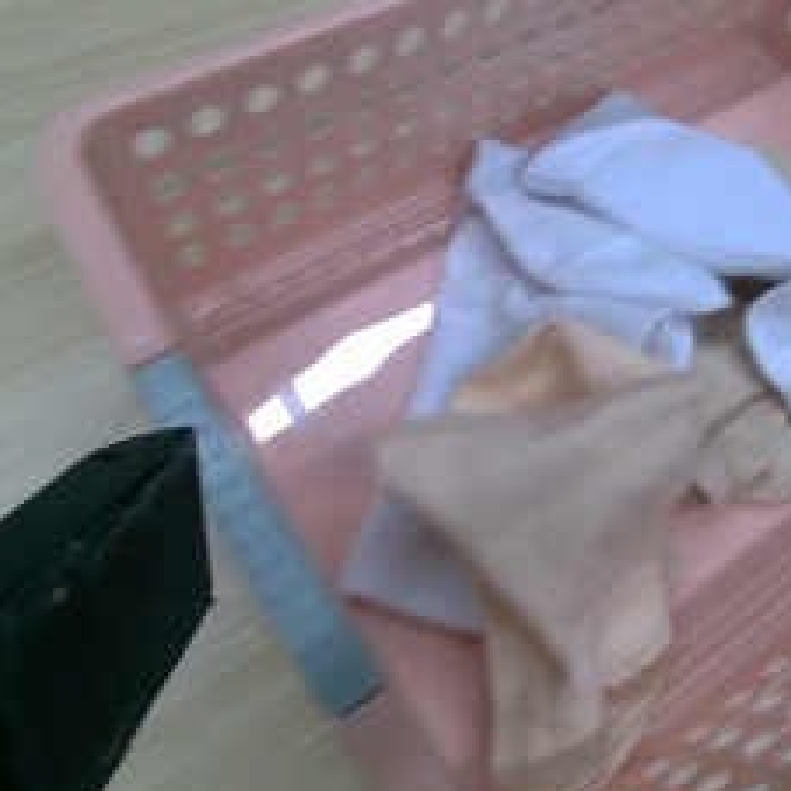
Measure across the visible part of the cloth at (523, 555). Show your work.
Physical span ≈ 12.1 cm
Edges: (490, 760), (561, 328)
Span in the image = √((561 - 490)² + (760 - 328)²) = 438 px
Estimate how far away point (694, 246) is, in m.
0.247
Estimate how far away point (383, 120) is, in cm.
23.1
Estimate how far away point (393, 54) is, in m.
0.210
